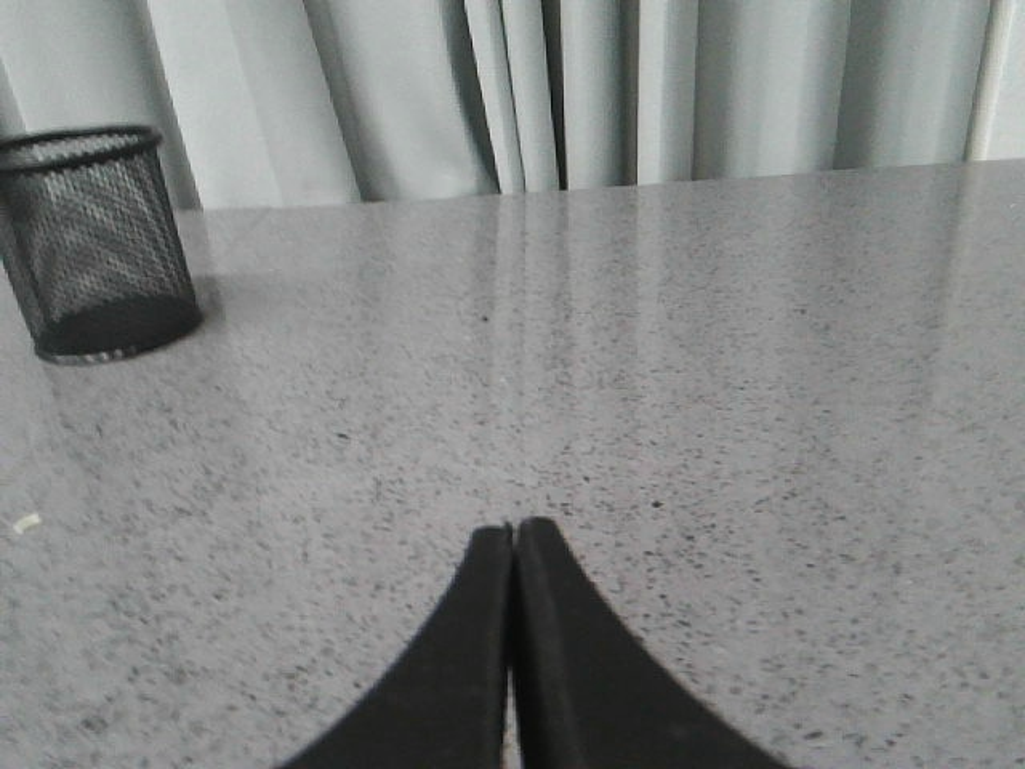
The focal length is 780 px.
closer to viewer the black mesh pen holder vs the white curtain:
the black mesh pen holder
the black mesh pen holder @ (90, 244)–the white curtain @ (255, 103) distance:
11.2 inches
